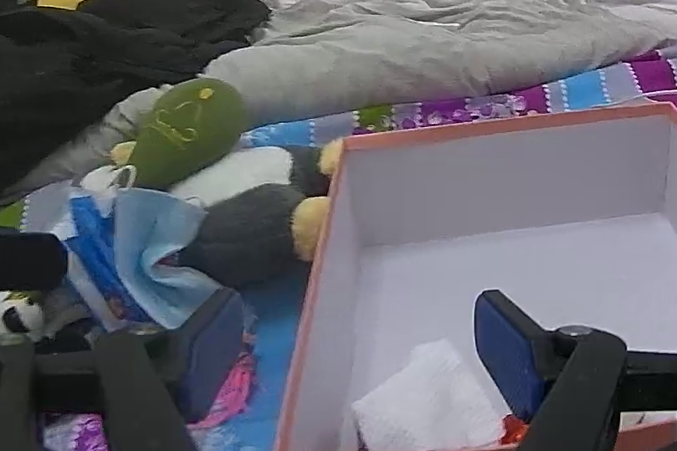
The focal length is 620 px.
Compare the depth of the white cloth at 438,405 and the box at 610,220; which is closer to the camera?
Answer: the white cloth
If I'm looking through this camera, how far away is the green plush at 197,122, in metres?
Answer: roughly 0.566 metres
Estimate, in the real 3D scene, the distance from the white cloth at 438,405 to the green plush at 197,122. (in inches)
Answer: roughly 13.2 inches
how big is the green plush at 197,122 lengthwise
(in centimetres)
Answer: roughly 12.4 centimetres
